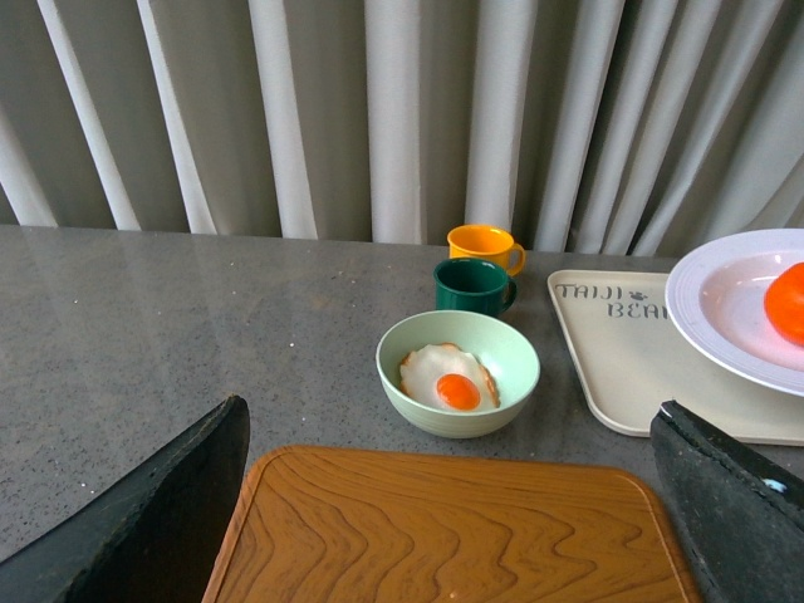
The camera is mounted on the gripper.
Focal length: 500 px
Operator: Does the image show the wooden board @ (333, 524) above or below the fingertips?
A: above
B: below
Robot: B
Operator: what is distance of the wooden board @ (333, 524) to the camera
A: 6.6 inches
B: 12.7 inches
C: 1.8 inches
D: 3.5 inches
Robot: B
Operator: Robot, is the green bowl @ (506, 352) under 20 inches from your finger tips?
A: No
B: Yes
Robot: B
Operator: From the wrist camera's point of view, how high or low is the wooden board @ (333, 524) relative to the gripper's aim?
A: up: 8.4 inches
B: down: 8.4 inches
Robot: B
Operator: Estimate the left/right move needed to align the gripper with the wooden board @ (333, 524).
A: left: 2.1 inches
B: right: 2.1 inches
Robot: A
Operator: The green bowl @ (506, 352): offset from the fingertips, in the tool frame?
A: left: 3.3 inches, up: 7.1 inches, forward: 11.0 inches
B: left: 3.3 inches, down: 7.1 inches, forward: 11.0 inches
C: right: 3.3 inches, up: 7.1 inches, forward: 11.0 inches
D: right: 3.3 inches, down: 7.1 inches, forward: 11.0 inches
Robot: D
